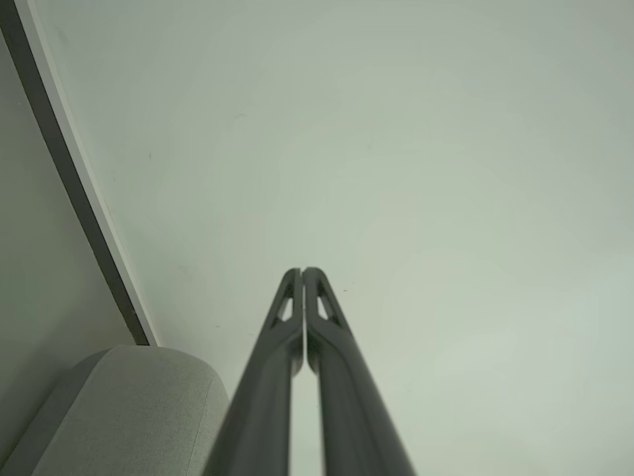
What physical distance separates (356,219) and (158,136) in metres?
0.427

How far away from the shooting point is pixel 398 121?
0.598 meters

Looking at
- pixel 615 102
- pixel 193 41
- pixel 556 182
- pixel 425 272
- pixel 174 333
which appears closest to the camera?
pixel 193 41

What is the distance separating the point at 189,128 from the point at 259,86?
152mm

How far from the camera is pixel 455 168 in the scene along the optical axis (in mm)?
648

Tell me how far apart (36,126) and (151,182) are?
0.222m

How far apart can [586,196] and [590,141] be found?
0.394 ft

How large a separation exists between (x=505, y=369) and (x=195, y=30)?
3.868 feet

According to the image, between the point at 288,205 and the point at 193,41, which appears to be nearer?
the point at 193,41

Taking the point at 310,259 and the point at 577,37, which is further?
the point at 310,259

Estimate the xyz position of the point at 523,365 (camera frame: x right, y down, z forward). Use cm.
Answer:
(62.9, 38.9, 99.2)

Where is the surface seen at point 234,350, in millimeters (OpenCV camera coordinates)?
(-246, 335, 936)

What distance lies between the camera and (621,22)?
0.519 meters

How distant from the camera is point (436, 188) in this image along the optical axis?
67.1 cm

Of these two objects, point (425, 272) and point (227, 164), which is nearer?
point (227, 164)

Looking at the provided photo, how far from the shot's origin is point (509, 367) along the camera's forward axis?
99.9cm

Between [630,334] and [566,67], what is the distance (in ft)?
2.691

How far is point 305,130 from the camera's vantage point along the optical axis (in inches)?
23.61

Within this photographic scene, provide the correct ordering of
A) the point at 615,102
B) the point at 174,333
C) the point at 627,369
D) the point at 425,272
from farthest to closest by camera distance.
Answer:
the point at 627,369 > the point at 174,333 > the point at 425,272 > the point at 615,102

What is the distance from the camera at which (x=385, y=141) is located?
61.7cm

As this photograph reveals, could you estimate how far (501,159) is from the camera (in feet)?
2.100

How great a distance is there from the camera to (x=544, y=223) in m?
0.717

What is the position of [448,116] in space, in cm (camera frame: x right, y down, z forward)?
(23.2, -21.7, 59.5)
